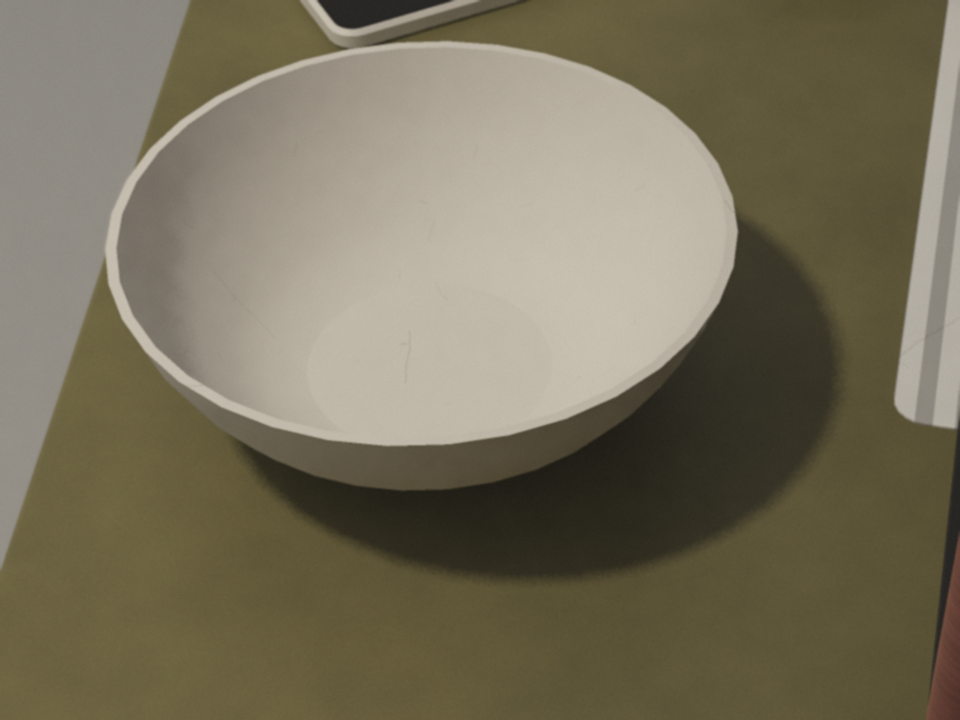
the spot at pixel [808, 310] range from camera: 26.4 in.
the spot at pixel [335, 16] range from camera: 30.7 in.
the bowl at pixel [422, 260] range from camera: 26.9 in.
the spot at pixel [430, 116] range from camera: 26.9 in.
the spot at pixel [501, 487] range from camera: 24.4 in.
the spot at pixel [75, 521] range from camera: 24.1 in.
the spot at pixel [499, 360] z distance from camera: 25.6 in.
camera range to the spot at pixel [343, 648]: 22.7 in.
